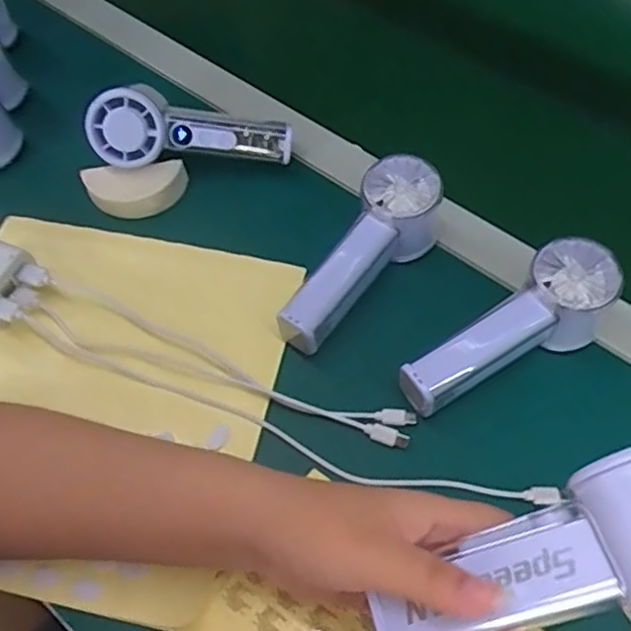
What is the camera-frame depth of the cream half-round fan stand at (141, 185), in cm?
51.4
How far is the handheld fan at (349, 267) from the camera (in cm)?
46.0
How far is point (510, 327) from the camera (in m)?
0.393
